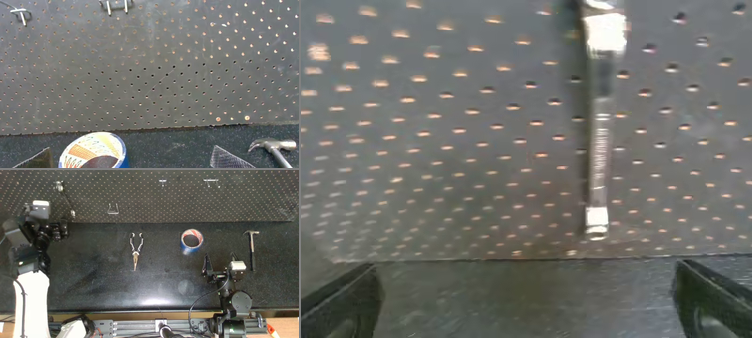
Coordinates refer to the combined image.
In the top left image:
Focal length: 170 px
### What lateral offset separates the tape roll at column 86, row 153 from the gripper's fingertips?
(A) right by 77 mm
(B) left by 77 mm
(B)

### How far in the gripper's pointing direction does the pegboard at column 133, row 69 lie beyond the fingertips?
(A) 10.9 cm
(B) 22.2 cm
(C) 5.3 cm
(B)

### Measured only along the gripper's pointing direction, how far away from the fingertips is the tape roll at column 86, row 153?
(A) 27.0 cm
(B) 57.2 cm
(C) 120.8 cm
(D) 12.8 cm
(D)

